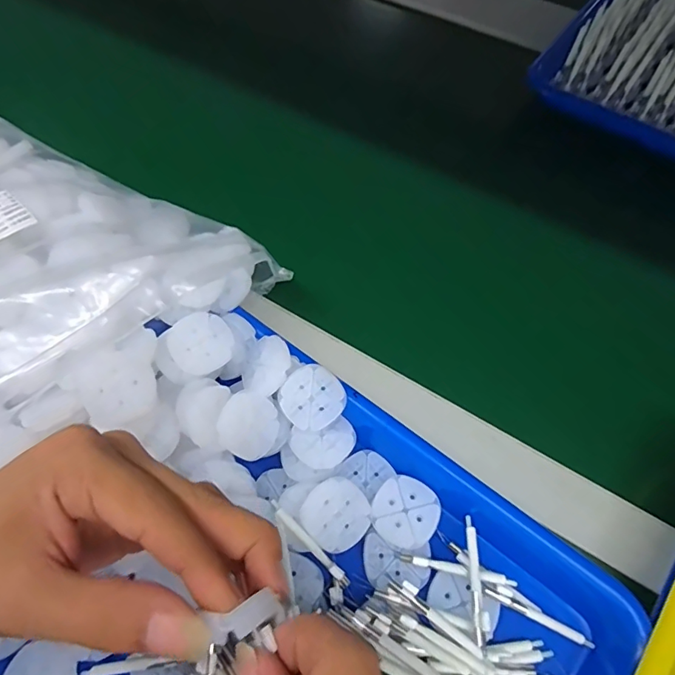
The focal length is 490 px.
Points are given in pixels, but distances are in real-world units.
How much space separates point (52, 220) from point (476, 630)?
1.163 ft

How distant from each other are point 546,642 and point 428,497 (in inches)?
3.53

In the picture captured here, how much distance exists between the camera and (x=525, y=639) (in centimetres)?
24.8

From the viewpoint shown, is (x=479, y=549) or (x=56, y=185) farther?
(x=56, y=185)

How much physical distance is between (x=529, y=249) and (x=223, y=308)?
317 mm

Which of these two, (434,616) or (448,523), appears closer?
(434,616)

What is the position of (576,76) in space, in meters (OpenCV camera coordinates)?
(0.214, -0.234, 0.435)

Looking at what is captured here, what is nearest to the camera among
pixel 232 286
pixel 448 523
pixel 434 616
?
pixel 434 616

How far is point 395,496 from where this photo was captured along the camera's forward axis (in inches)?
10.65

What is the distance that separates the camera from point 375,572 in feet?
0.860

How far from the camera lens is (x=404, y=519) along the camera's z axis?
265 mm

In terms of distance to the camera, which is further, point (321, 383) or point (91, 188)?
point (91, 188)

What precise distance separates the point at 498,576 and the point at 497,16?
659 mm

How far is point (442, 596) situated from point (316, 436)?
107 mm

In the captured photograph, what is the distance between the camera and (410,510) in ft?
0.877

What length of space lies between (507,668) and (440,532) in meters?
0.067

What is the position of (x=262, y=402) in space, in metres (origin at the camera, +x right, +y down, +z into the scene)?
(-0.043, 0.037, 0.278)

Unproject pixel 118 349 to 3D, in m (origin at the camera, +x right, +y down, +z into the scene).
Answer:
(-0.113, 0.006, 0.251)

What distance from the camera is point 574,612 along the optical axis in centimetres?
25.6

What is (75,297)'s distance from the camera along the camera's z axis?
0.266 m

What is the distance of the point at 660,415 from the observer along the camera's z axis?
0.390m

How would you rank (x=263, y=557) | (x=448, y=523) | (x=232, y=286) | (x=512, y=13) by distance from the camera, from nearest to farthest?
(x=263, y=557)
(x=448, y=523)
(x=232, y=286)
(x=512, y=13)

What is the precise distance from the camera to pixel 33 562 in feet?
0.533
